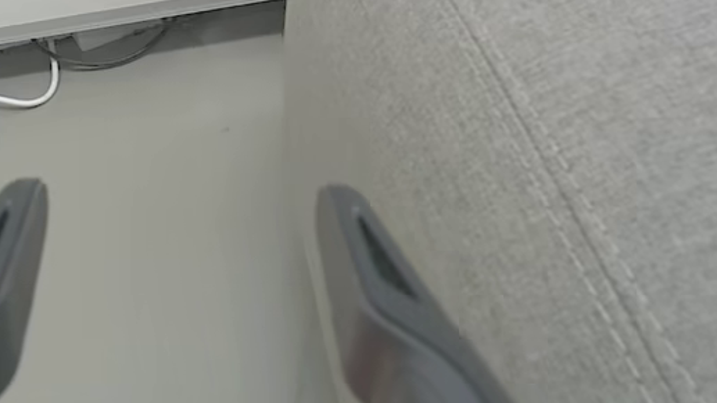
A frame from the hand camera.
Seen from the camera, the surface at (687, 71) lies at a depth of 195 millimetres.
The depth of the surface at (258, 330) exceeds that of the surface at (714, 213) by 361 millimetres.
Between the surface at (413, 370) and the surface at (129, 262), the one lying at greater depth is the surface at (129, 262).
